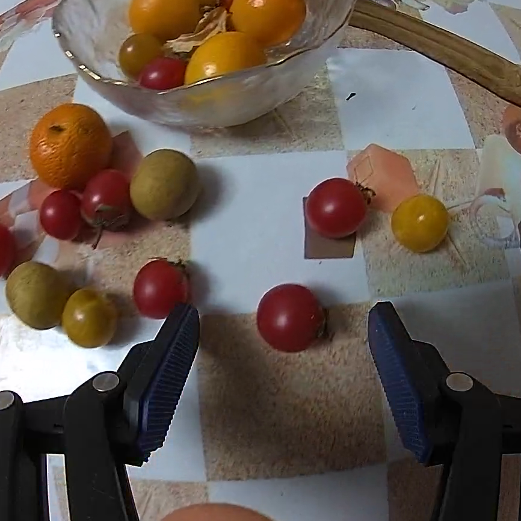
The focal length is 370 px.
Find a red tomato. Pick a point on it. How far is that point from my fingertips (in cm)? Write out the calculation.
Where the fingertips would meet: at (282, 309), depth ~ 13.1 cm
Red tomato: at (290, 316), depth ~ 11.1 cm
Ahead = object depth - fingertip depth = 11.1 - 13.1 = -2.0 cm
Right of the fingertips ~ 0.3 cm
Down from the fingertips ~ -0.3 cm
Total distance = sqrt(ahead**2 + right**2 + down**2) = sqrt((-2.0)**2 + 0.3**2 + (-0.3)**2) = 2.0 cm
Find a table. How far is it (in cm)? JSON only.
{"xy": [400, 176], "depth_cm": 15.2}
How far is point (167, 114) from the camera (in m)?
0.128
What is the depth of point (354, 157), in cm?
15.4
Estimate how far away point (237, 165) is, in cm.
15.1
